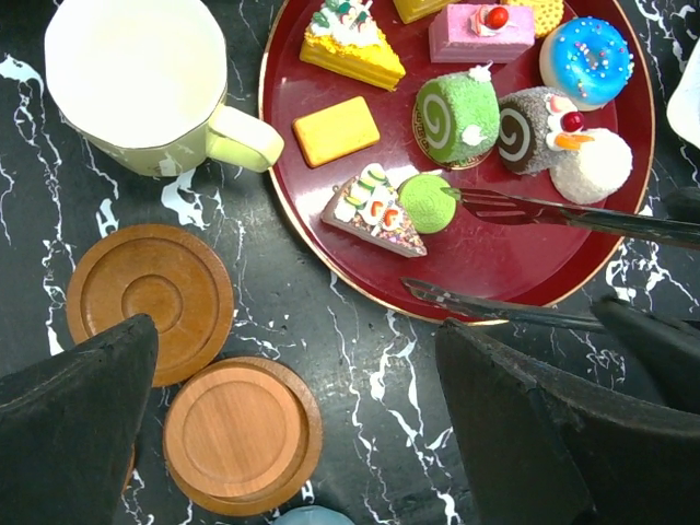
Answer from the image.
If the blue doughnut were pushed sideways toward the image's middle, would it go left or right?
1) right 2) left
2
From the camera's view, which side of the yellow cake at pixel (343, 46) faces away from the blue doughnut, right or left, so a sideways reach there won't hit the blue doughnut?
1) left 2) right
1
